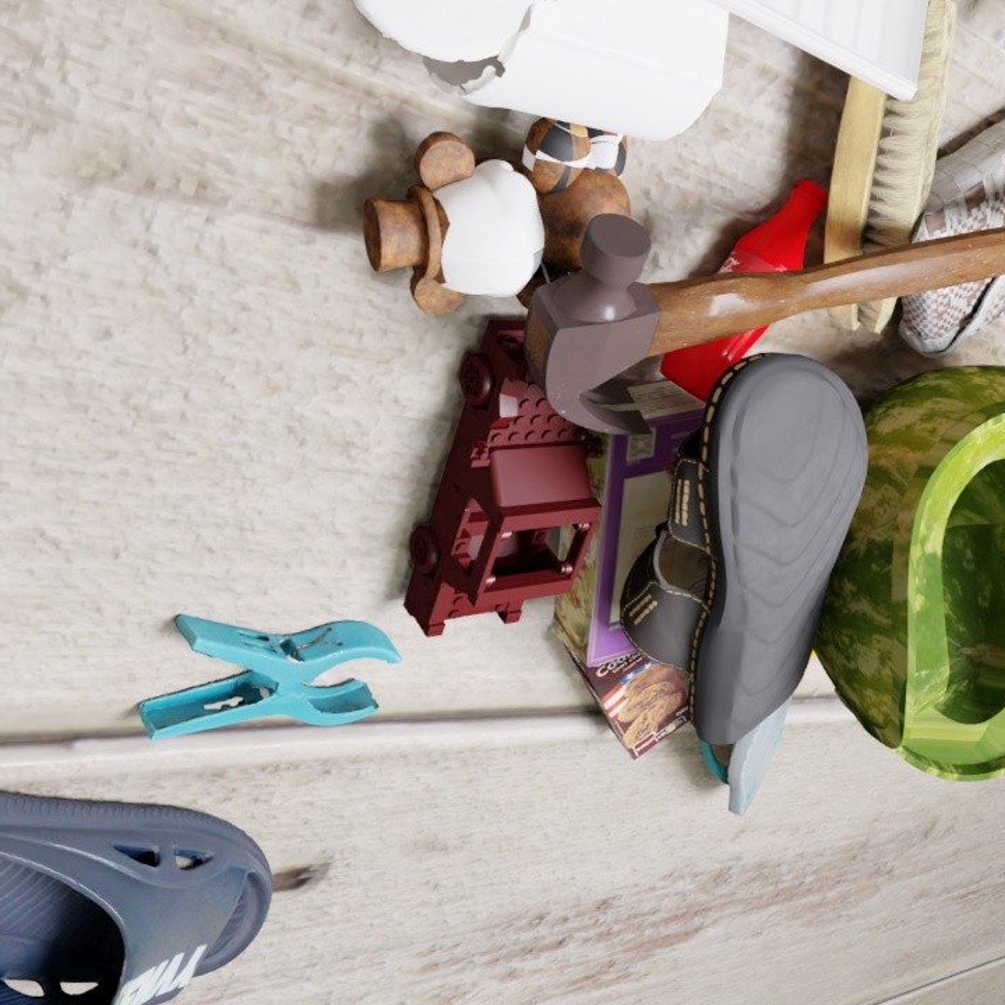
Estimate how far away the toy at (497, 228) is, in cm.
51.5
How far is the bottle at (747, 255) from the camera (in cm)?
63.5
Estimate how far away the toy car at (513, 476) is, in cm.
61.7
